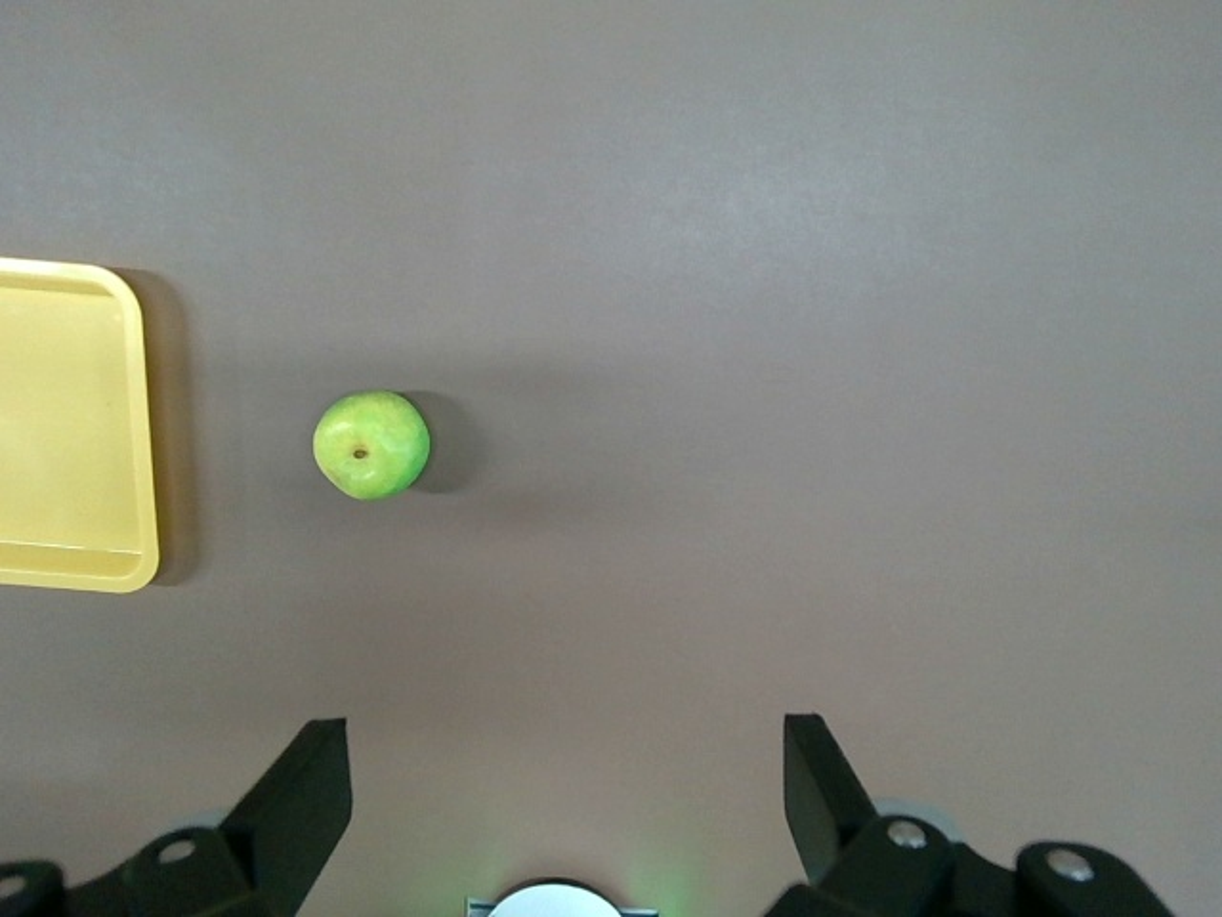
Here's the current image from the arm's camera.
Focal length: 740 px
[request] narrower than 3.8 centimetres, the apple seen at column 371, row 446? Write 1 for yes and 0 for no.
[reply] 0
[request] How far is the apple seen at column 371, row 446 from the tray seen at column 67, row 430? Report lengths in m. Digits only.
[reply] 0.28
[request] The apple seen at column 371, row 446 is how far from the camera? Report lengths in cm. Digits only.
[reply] 53
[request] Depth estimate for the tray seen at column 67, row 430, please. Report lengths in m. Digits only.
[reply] 0.60
